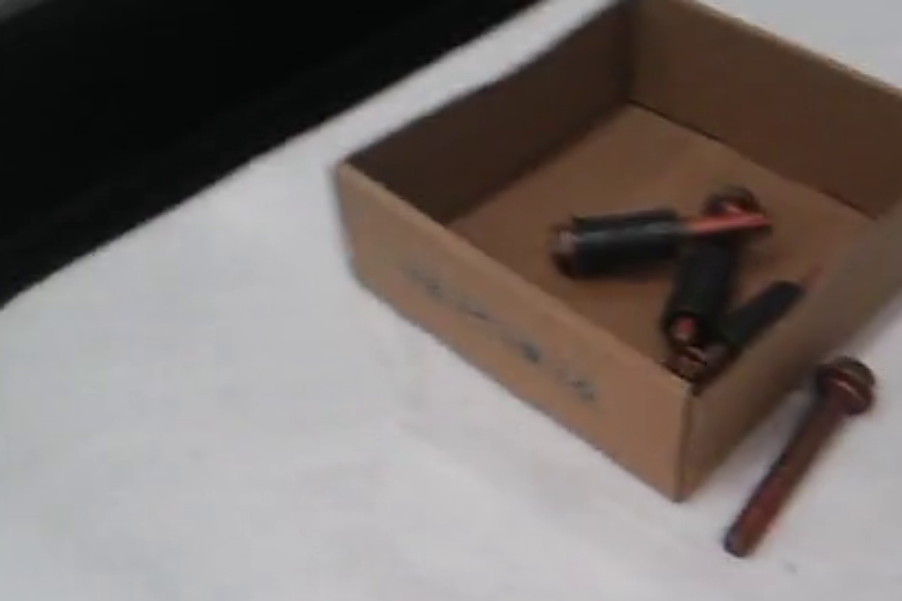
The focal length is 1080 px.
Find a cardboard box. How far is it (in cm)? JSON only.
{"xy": [560, 367], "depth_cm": 31.5}
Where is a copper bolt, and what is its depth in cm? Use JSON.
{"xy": [788, 463], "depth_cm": 31.8}
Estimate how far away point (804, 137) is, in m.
0.394
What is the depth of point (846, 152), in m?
0.385
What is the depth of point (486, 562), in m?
0.307
